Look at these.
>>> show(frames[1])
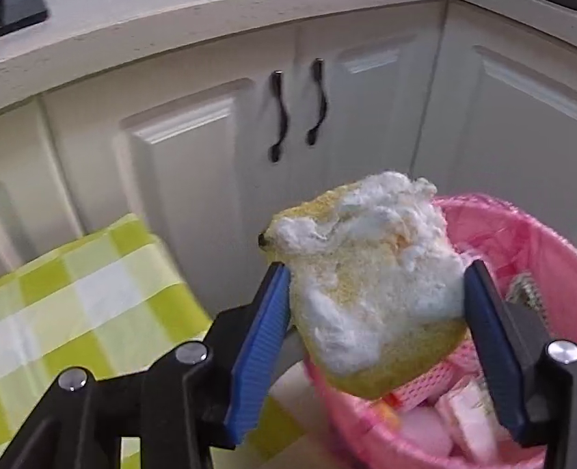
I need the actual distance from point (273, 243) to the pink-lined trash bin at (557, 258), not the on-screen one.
11.6 in
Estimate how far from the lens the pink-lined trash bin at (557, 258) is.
12.2 in
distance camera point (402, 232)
4.8 in
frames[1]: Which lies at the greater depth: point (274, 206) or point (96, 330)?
point (274, 206)
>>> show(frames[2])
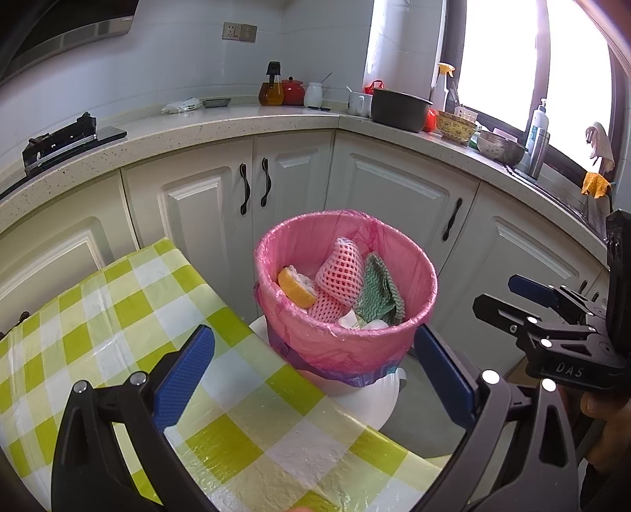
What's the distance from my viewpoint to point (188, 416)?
7.3 in
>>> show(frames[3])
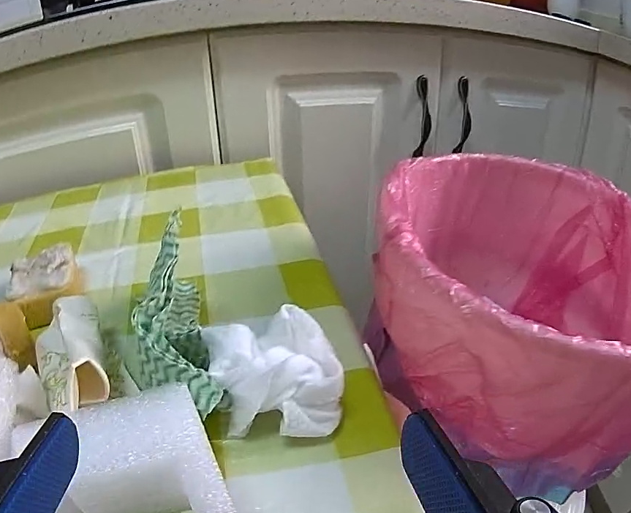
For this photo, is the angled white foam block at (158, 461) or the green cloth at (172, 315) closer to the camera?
the angled white foam block
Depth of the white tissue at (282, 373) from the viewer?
7.6 in
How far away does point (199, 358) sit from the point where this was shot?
8.2 in
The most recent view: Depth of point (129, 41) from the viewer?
17.0 in
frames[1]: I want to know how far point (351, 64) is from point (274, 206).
9.2 in
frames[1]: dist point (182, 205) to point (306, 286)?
16.3 in
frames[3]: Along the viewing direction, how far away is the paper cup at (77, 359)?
7.0 in
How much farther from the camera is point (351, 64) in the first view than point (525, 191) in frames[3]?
7.0 in
